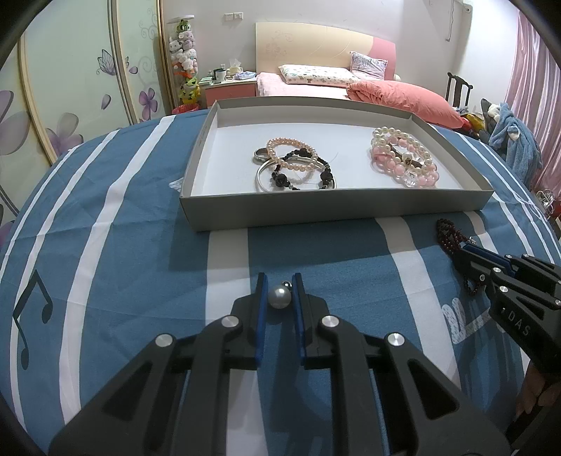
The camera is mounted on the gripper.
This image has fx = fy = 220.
Out of pixel <286, 314> and pixel <161, 181>, closest to the camera is pixel <286, 314>.
In camera coordinates, pixel <348, 59> has a depth of 1.573 m.
For pixel <323, 80> versus pixel <447, 295>, the deeper object is pixel <323, 80>.
Seen from the camera, pixel <289, 408> lies at a depth of 0.083 m.
Measured point to point, pixel <323, 80> and pixel <286, 314> are 1.837 m apart.
As the crow flies, pixel <161, 181> to pixel <447, 295> is 0.274 m.
